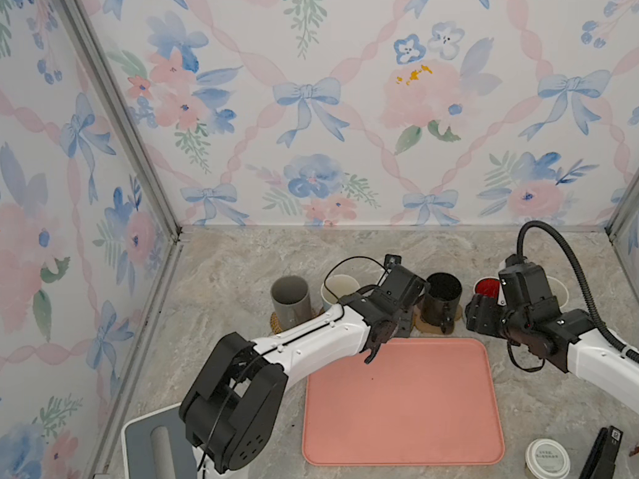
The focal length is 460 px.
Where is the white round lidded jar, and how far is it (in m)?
(547, 460), 0.792 m
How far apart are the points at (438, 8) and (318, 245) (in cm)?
60.0
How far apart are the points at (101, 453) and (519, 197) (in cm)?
110.9
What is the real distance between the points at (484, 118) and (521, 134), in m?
0.105
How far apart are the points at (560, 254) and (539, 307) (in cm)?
57.6
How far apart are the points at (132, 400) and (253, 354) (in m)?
0.577
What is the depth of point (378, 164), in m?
1.116
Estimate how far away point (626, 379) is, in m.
0.530
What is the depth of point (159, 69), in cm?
93.0
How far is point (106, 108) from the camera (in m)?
0.951
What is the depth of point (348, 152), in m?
1.090
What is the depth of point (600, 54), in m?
0.914
